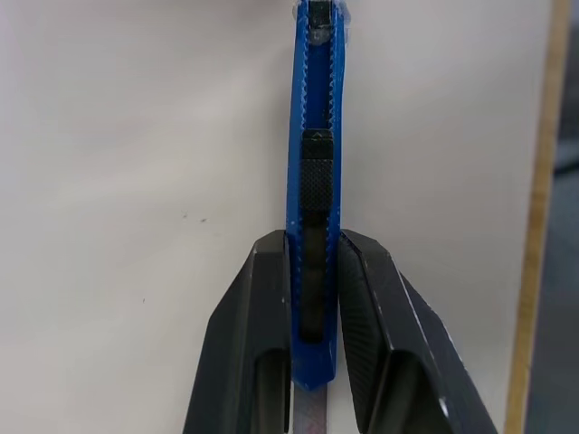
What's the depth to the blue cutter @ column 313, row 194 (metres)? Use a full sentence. The range from the camera to the blue cutter @ column 313, row 194 is 0.088 m.
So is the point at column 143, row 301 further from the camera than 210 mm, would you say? Nope
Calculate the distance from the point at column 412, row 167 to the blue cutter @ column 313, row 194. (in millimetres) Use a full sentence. The blue cutter @ column 313, row 194 lies at a distance from the point at column 412, row 167 of about 32 mm.
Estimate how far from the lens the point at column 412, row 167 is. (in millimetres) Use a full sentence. In this image, the depth of the point at column 412, row 167 is roughly 99 mm.
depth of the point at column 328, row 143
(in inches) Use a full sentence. From the lens, the point at column 328, row 143 is about 3.5 in away.
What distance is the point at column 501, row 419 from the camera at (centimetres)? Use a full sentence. The depth of the point at column 501, row 419 is 8.8 cm.
